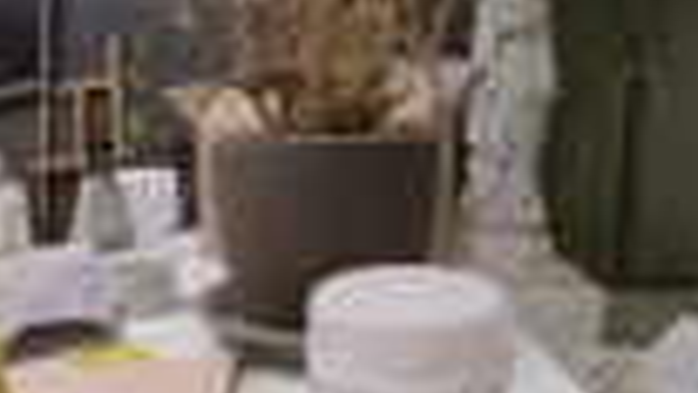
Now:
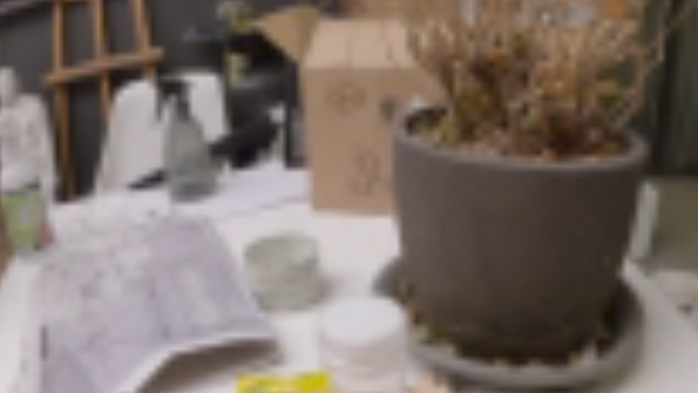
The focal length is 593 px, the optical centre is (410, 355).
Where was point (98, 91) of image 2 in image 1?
[74, 183]
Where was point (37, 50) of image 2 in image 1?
[25, 139]
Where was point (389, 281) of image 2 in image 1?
[222, 289]
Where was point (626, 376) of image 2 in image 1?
hidden
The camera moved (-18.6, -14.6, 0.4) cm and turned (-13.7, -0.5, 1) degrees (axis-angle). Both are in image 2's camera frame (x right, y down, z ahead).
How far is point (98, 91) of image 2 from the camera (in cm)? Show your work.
Match in image 1: (74, 183)
Lens distortion: too large to triangulate
Estimated depth ≈ 204.1 cm
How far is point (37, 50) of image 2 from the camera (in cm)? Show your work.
Match in image 1: (25, 139)
Lens distortion: too large to triangulate
Estimated depth ≈ 184.0 cm
